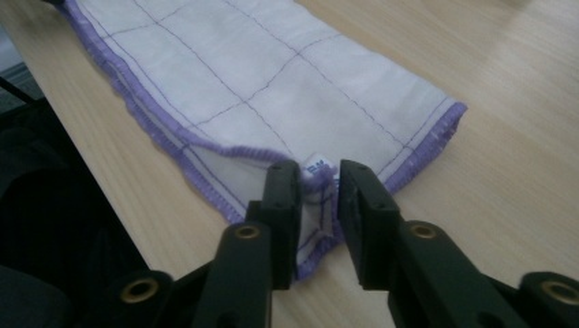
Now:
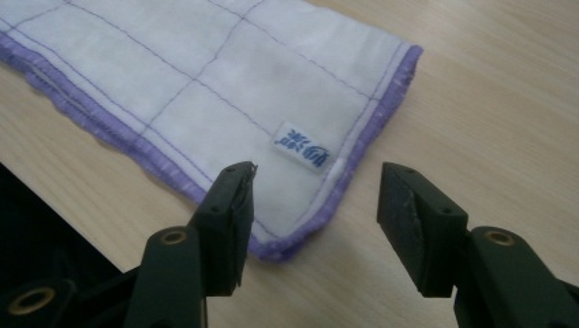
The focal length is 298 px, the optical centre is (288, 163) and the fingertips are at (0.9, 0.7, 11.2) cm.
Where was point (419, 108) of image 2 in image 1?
[457, 164]
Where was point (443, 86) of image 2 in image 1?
[486, 146]
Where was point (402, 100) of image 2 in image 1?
[439, 153]
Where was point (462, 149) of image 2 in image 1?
[495, 215]
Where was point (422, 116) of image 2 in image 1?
[459, 173]
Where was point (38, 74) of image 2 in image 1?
[120, 78]
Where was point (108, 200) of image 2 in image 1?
[148, 196]
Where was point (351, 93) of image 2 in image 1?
[386, 138]
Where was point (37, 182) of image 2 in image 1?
[97, 169]
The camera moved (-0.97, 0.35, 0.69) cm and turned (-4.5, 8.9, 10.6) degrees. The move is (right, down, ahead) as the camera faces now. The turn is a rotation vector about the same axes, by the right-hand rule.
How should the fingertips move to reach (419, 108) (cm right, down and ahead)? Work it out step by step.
Match in image 1: (457, 164)
Lens distortion: small
Without the rotation = (457, 164) rotated by (4.5, -8.9, -10.6) degrees = (397, 116)
Disparity in x = 397 − 419 = -22 px
Pixels from centre = 397 − 288 = 109 px
Depth = (focal length × move right − pixels from centre × move ahead) ÷ disparity = (298 × (-0.97) − 109 × 0.69) ÷ (-22) = (-289.06 − 75.21) ÷ (-22) = -364.27 ÷ (-22) = 16.6 cm
Right of the camera = (x − centre x) × depth ÷ focal length = (419 − 288) × 16.6 ÷ 298 = 7.3 cm
Down from the camera = (y − centre y) × depth ÷ focal length = (108 − 163) × 16.6 ÷ 298 = -3.1 cm
From the fingertips = (right, down, depth) − fingertips = (7.3, -3.1, 16.6) − (0.9, 0.7, 11.2) = (6.4, -3.8, 5.4) cm
Is that point where the fingertips would close? no
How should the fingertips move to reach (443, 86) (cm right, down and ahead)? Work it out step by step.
Match in image 1: (486, 146)
Lens distortion: small
Without the rotation = (486, 146) rotated by (4.5, -8.9, -10.6) degrees = (419, 95)
Disparity in x = 419 − 443 = -24 px
Pixels from centre = 419 − 288 = 131 px
Depth = (focal length × move right − pixels from centre × move ahead) ÷ disparity = (298 × (-0.97) − 131 × 0.69) ÷ (-24) = (-289.06 − 90.39) ÷ (-24) = -379.45 ÷ (-24) = 15.8 cm
Right of the camera = (x − centre x) × depth ÷ focal length = (443 − 288) × 15.8 ÷ 298 = 8.2 cm
Down from the camera = (y − centre y) × depth ÷ focal length = (86 − 163) × 15.8 ÷ 298 = -4.1 cm
From the fingertips = (right, down, depth) − fingertips = (8.2, -4.1, 15.8) − (0.9, 0.7, 11.2) = (7.3, -4.8, 4.6) cm
Is that point where the fingertips would close? no
